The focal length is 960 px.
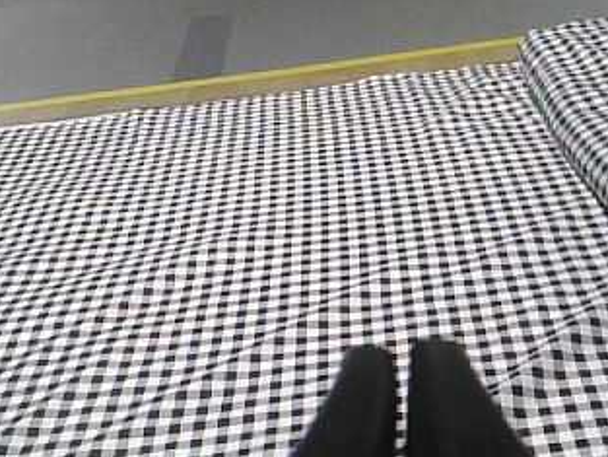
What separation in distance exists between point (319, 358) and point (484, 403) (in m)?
0.786

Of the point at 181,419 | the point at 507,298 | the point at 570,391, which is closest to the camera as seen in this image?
the point at 570,391

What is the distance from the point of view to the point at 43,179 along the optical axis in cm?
133.1

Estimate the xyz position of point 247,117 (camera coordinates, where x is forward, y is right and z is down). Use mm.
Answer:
(1405, -82, -161)

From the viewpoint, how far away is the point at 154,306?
3.298 feet

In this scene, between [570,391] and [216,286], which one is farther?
[216,286]

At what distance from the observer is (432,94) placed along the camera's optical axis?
53.96 inches

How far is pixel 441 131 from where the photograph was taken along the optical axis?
1.249 metres

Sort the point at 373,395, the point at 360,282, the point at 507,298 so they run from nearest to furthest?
the point at 373,395 < the point at 507,298 < the point at 360,282

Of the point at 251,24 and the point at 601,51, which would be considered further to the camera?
the point at 251,24

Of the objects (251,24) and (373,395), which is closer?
(373,395)

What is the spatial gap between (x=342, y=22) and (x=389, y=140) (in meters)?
2.080

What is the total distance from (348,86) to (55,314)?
0.611m

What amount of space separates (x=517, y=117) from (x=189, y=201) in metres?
0.437

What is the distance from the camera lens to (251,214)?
1.142m

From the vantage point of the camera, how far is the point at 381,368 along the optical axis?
11.8 cm

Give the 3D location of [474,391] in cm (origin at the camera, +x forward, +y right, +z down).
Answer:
(10.1, 1.8, 1.7)

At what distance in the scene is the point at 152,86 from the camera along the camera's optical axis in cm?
298.9

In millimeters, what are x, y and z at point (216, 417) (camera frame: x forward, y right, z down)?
(835, -72, 158)

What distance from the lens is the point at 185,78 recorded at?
2.995m

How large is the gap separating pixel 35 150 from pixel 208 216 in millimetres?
396

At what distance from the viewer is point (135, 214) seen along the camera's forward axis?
1.195 metres

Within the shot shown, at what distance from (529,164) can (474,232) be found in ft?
0.533
